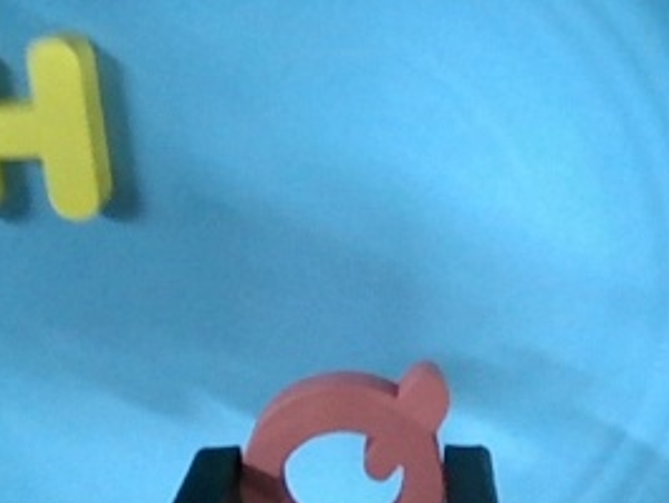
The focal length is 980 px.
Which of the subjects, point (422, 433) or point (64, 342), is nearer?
point (422, 433)

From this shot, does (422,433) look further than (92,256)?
No

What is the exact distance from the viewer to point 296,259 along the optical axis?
0.588ft

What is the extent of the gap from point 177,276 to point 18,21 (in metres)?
0.05

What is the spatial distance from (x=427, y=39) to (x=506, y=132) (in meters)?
0.02

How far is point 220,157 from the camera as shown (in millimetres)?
172

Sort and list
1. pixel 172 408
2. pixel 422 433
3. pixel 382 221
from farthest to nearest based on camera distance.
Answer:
pixel 172 408 > pixel 382 221 > pixel 422 433

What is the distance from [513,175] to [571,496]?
2.63 inches

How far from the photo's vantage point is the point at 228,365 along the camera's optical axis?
190 mm

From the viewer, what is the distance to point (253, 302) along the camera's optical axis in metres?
0.18

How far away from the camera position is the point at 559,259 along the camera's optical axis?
174mm

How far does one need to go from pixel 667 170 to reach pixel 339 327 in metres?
0.07

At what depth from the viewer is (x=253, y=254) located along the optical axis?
0.18m

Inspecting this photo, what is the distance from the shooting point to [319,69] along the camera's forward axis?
163 mm

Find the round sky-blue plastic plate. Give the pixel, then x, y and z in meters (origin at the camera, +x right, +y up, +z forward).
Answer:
(655, 188), at (0.055, 0.011, 0.163)

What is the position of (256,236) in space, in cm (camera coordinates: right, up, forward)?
(-1.4, 0.3, 17.8)

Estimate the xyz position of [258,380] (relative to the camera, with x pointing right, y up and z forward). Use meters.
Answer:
(-0.014, -0.024, 0.191)

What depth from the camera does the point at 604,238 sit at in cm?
17.1
